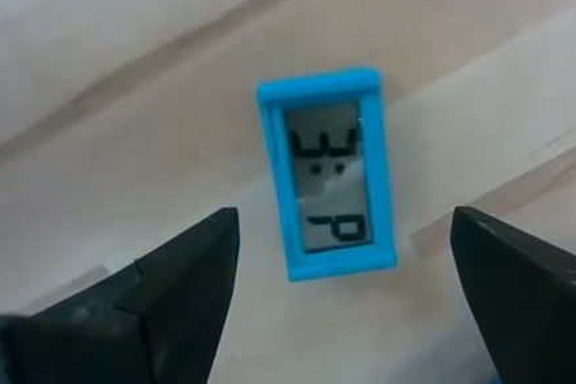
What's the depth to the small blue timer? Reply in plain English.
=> It's roughly 12.5 cm from the lens.
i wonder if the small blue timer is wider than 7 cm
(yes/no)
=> No.
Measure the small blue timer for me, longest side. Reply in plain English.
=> Estimated 6.2 cm.
